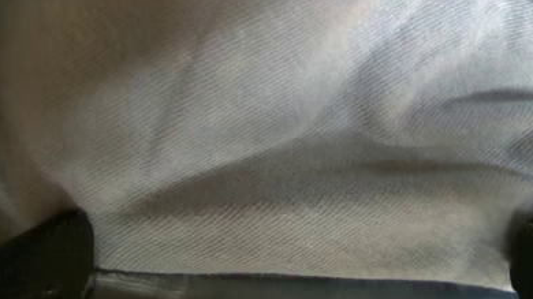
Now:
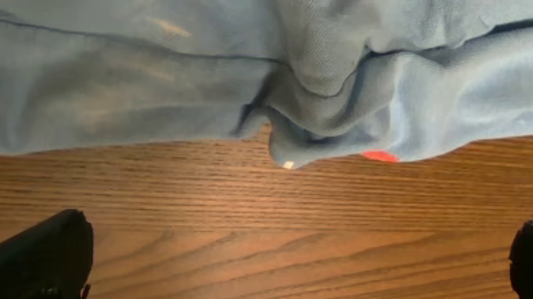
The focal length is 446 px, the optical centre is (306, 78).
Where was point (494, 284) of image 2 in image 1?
out of view
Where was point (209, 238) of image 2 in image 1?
out of view
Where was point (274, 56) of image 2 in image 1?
out of view
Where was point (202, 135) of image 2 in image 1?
out of view
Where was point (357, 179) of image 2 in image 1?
out of view
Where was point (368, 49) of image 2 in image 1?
out of view
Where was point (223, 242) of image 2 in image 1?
out of view
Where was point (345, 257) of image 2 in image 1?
out of view
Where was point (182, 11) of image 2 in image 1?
out of view
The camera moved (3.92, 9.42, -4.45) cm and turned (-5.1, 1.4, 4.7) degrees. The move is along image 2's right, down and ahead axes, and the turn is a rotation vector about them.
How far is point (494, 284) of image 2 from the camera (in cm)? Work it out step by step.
Same point in image 1: out of view, so can't triangulate
Estimated depth ~ 29.2 cm
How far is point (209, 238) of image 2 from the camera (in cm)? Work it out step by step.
Same point in image 1: out of view, so can't triangulate
Estimated depth ~ 22.4 cm
